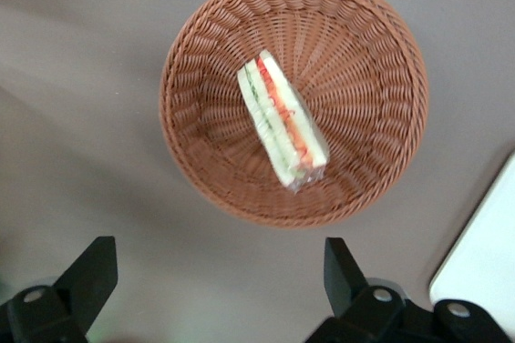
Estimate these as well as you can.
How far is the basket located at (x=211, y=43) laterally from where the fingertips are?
3.0cm left

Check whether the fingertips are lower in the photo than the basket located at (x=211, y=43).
yes

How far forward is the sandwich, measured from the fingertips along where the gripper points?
19.9cm

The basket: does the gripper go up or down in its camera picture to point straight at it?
up

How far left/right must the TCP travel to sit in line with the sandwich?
4.6cm right

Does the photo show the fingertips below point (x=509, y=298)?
no

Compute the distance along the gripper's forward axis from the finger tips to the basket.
27.3cm

